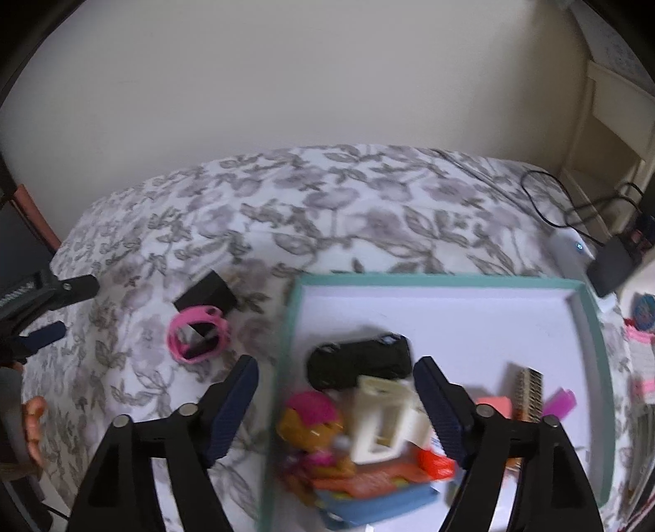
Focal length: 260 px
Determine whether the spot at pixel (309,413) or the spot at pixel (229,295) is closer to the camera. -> the spot at pixel (309,413)
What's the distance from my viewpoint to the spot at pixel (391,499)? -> Around 90 mm.
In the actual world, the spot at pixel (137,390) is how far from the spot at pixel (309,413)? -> Approximately 203 mm.
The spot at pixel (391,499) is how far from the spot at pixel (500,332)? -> About 163 mm, straight-line.
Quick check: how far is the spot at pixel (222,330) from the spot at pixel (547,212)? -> About 440 mm.
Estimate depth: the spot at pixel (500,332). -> It's roughly 180 mm from the lens.
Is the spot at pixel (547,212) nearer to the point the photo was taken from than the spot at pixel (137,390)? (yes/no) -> No
